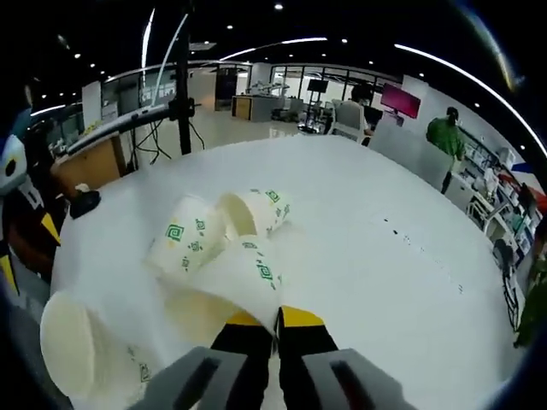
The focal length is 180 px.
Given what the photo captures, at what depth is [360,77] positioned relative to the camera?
323.3 centimetres

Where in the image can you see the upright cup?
(76, 350)

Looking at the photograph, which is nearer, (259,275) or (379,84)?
(259,275)

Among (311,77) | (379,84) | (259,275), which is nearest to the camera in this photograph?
(259,275)

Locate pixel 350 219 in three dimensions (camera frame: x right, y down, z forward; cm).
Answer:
(13.8, -0.1, 30.4)

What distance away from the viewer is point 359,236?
0.272 metres

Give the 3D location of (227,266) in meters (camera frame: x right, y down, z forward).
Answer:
(-0.026, 0.026, 0.096)

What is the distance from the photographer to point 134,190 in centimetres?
29.9

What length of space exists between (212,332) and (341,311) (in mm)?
139

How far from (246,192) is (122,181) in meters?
0.373

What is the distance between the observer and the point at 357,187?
16.10 inches

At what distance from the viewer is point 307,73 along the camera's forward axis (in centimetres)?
402.2

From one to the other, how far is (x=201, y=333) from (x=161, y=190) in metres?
0.282

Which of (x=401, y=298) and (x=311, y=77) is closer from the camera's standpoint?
(x=401, y=298)

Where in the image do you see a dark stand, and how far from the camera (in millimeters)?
(181, 85), 363 millimeters

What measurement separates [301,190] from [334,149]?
392 millimetres

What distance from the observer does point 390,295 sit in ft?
0.616

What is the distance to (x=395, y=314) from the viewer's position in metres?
0.166

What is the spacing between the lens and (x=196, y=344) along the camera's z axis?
0.128 metres
